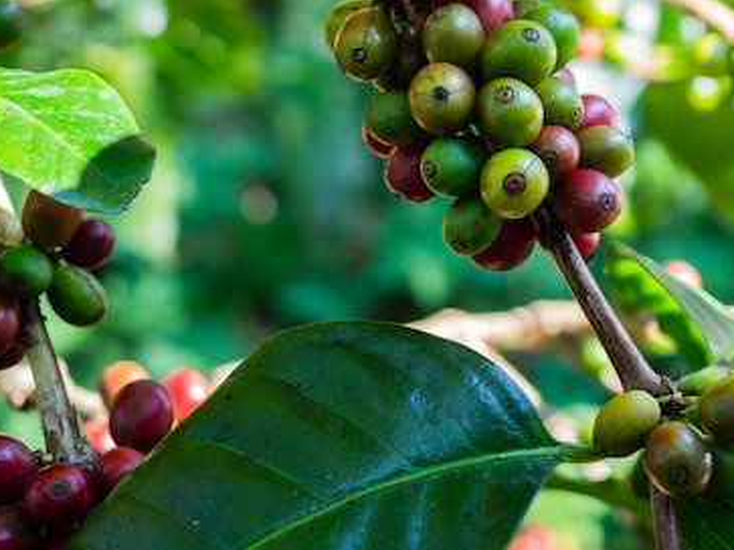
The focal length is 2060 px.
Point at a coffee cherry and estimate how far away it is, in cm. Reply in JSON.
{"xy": [678, 460], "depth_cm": 36.3}
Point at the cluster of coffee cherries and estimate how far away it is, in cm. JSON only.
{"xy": [476, 85], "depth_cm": 38.0}
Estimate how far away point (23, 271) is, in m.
0.40
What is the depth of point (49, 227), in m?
0.41
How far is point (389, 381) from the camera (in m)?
0.39
